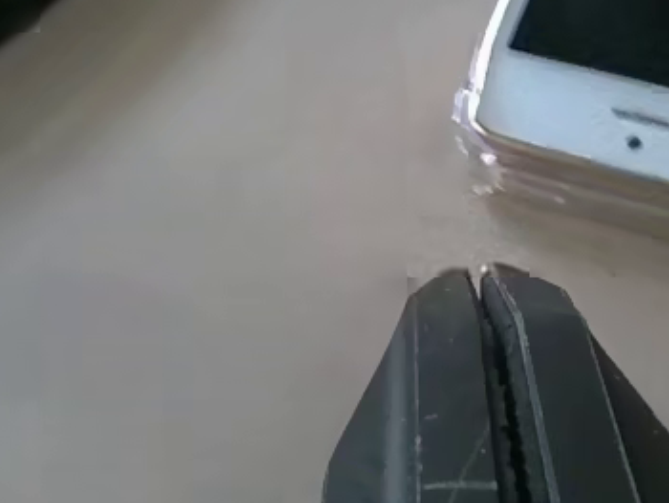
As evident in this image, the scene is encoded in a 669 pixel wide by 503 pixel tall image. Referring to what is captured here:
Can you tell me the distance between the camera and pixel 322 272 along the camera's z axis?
0.13 meters

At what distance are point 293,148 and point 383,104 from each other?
18 mm

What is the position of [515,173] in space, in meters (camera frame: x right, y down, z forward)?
(0.031, -0.013, 0.125)

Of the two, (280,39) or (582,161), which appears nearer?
(582,161)

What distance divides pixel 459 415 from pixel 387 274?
0.06m

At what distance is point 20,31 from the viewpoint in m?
0.16

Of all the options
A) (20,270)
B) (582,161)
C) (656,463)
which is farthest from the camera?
(20,270)

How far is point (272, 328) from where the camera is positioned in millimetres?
123

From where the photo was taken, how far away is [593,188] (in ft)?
0.39

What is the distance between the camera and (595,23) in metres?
0.12

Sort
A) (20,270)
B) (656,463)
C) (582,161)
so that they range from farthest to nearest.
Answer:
1. (20,270)
2. (582,161)
3. (656,463)

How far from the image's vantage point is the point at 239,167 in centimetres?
13.8

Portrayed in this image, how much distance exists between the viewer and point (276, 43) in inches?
5.89

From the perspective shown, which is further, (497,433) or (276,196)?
(276,196)

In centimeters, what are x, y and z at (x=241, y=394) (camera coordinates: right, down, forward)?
(-1.4, 2.2, 11.8)

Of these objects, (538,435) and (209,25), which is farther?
(209,25)

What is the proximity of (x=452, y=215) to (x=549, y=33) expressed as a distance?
0.04 meters

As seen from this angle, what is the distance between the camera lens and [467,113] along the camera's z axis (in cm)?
12.6

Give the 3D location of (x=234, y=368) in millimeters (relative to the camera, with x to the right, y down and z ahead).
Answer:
(-16, 18, 121)

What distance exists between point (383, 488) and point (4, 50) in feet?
0.45

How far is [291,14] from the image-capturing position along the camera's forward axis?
5.99 inches

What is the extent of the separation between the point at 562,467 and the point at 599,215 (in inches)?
2.73

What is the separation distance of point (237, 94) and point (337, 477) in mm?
97
